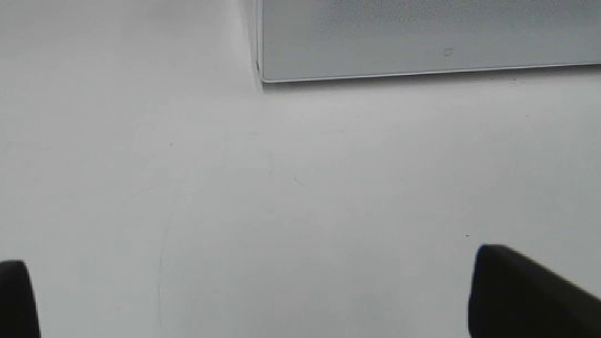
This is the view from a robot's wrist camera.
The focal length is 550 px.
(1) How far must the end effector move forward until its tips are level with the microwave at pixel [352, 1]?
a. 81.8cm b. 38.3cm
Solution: b.
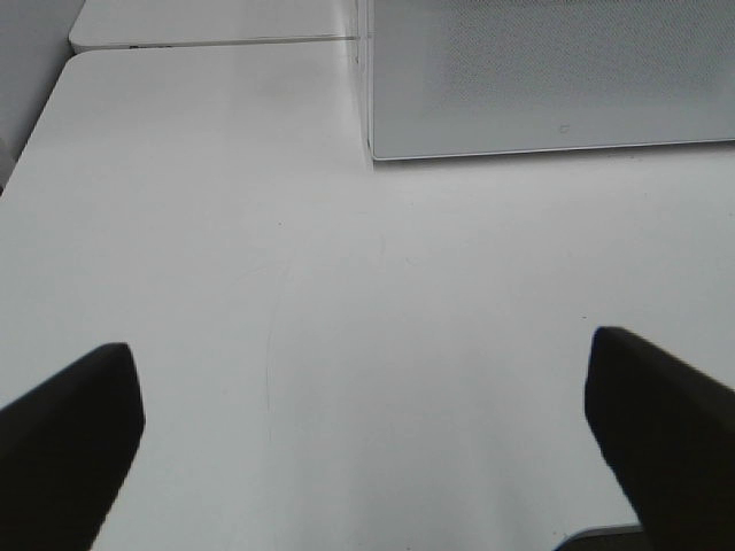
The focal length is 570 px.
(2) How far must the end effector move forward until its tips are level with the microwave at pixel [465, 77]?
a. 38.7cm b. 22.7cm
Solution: a.
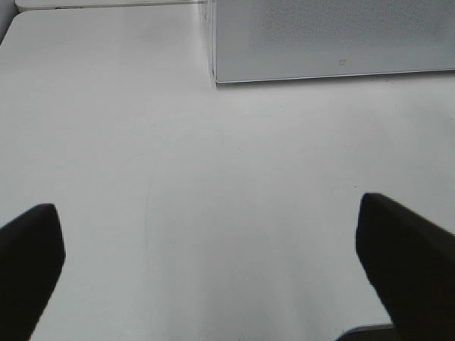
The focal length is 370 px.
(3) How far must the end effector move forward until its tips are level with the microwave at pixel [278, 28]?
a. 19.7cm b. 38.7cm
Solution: b.
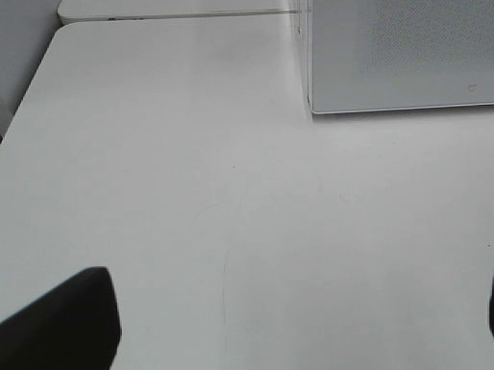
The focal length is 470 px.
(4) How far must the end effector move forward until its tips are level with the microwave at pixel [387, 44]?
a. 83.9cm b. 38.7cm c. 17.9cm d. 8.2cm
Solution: b.
